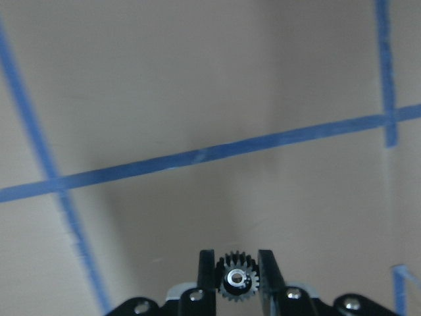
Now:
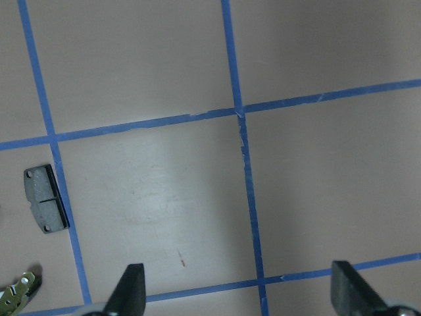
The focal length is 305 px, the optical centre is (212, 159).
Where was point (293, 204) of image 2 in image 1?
out of view
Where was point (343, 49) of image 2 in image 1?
[236, 67]
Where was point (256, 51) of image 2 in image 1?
[71, 77]
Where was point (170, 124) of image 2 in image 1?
out of view
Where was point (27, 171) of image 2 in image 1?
out of view
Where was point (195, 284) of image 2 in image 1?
out of view
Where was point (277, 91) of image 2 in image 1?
[122, 148]
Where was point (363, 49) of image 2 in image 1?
[274, 63]
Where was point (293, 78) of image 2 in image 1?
[149, 123]
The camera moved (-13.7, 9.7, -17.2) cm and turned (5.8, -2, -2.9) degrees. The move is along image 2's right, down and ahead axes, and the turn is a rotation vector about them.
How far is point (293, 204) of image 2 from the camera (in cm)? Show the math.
Same point in image 1: out of view, so can't triangulate
Depth by eye: about 40.8 cm
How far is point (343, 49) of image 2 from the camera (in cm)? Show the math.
Same point in image 1: (236, 67)
Lens distortion: small
Corrected for the turn = (236, 67) rotated by (-5.8, 2, 2.9) degrees = (250, 101)
Parallax in x = 250 - 343 = -93 px
Pixels from centre = 250 - 212 = 38 px
Depth = (focal length * move right - pixels from centre * move ahead) / parallax = (305 * (-13.7) - 38 * (-17.2)) / (-93) = (-4178.5 - (-653.6)) / (-93) = -3524.9 / (-93) = 37.9 cm
